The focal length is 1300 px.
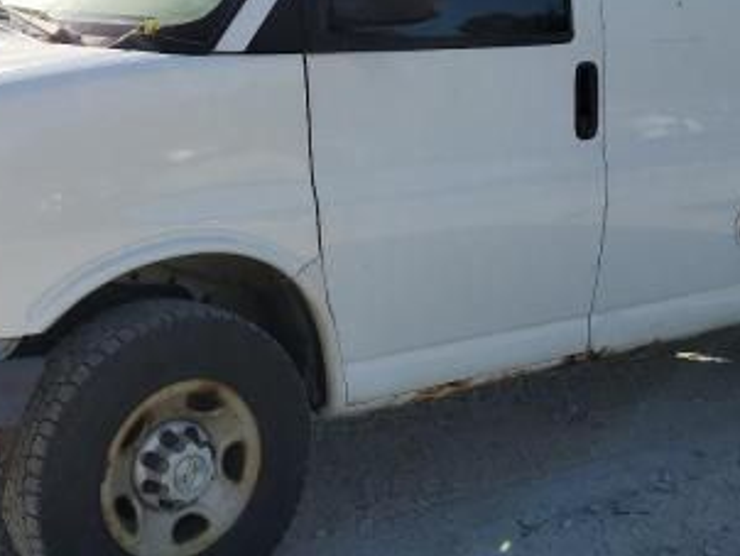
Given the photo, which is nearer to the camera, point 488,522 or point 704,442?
point 488,522

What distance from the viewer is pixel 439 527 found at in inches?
164

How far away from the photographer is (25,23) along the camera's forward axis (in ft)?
11.8

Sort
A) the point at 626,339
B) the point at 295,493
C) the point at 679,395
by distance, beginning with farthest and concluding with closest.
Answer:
1. the point at 679,395
2. the point at 626,339
3. the point at 295,493

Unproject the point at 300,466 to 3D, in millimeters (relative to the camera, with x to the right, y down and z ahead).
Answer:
(-194, 520, 3599)

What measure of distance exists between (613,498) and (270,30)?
80.4 inches

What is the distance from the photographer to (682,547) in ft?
13.4

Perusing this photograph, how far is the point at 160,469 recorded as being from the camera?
11.0ft

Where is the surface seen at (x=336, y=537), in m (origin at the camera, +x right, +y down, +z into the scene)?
(-0.10, 0.81, 4.07)

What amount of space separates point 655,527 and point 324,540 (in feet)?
3.50

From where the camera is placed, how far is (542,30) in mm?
4035

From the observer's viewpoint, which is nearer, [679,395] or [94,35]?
[94,35]

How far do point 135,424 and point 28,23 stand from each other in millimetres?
1186

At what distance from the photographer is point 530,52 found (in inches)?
157

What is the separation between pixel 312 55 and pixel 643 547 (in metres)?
1.84

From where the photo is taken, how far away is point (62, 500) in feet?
10.3

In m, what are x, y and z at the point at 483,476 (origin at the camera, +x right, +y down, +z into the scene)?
(0.40, 0.70, 4.63)

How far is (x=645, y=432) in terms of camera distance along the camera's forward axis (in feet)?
16.8

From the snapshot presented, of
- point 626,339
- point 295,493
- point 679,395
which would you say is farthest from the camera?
point 679,395

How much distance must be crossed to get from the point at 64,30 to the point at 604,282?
194cm

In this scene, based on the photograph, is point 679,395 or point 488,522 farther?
point 679,395

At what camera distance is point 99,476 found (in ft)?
10.5

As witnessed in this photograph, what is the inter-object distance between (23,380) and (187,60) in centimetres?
90
